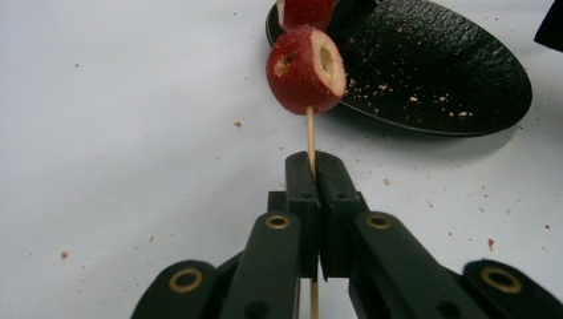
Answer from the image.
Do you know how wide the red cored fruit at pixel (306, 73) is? roughly 1.0 inches
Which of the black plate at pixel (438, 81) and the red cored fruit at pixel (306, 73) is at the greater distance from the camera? the black plate
